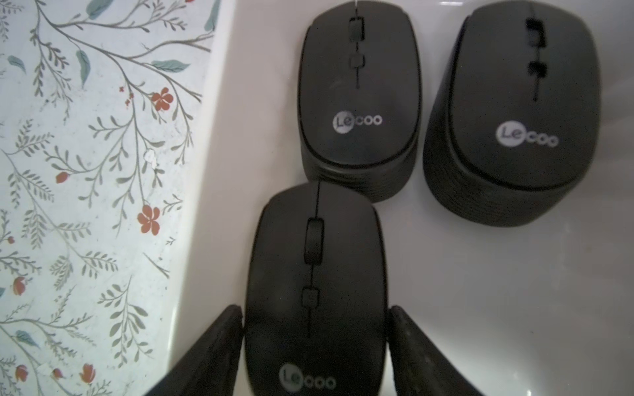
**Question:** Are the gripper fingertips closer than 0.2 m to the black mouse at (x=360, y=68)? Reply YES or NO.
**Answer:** YES

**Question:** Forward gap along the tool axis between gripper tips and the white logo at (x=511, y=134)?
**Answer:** about 0.028 m

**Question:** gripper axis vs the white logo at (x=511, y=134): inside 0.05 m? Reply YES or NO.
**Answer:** NO

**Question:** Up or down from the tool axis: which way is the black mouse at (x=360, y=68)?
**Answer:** up

